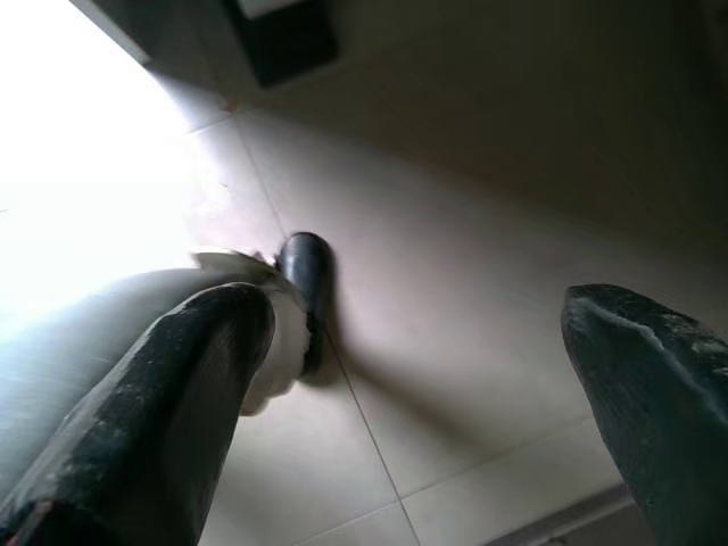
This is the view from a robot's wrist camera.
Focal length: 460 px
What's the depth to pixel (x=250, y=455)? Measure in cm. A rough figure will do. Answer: Roughly 65 centimeters
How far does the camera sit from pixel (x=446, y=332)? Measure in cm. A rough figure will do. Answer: Roughly 64 centimeters
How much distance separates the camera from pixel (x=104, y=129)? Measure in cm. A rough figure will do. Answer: Roughly 60 centimeters
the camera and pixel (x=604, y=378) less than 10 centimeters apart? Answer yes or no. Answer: Yes
